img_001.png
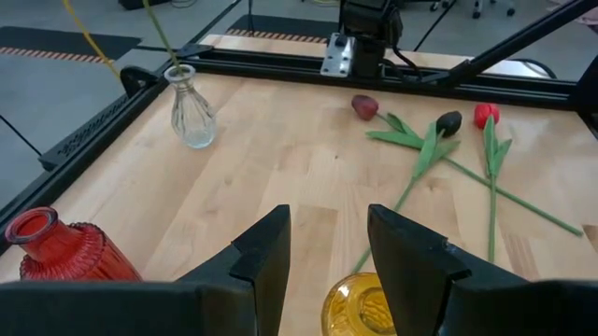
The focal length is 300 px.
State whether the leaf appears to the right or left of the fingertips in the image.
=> right
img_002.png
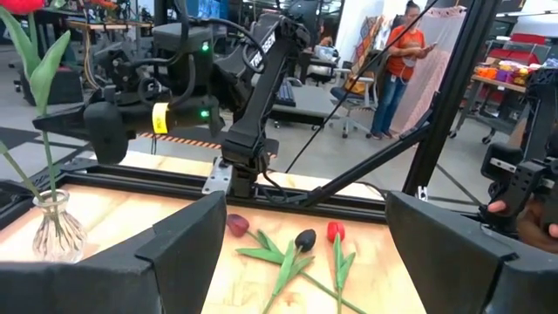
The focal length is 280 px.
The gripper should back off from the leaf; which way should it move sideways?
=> right
